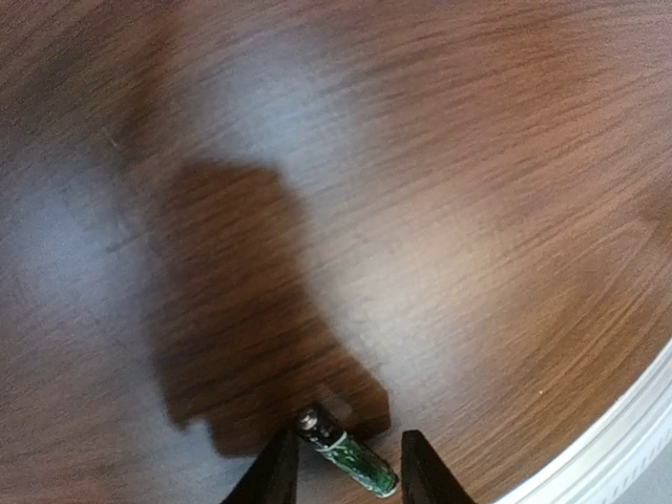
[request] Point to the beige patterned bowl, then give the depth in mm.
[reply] I can't find the beige patterned bowl in this picture.
[request] Can you see a dark battery? Write 1 for yes and 0 for no.
[reply] 1
[request] Please report the distance between the lens and pixel column 642, row 239.
[reply] 119 mm
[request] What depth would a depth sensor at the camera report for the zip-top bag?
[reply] No zip-top bag in view, so I can't say.
[request] what depth is pixel column 266, row 18 at
[reply] 71 mm
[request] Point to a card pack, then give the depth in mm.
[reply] I can't tell, because I don't see any card pack.
